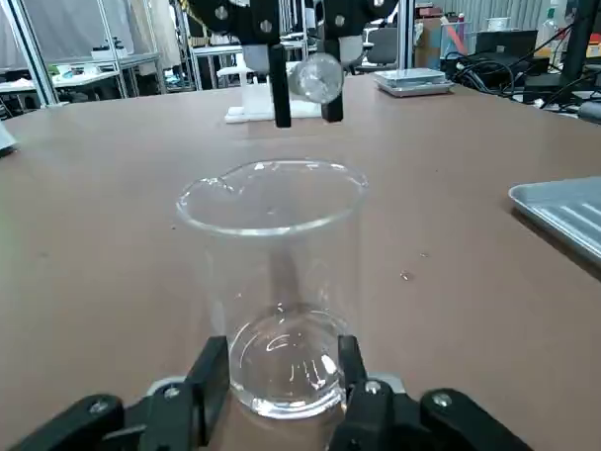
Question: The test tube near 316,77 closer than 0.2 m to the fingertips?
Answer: yes

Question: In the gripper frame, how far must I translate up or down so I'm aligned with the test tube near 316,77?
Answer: up 0.130 m

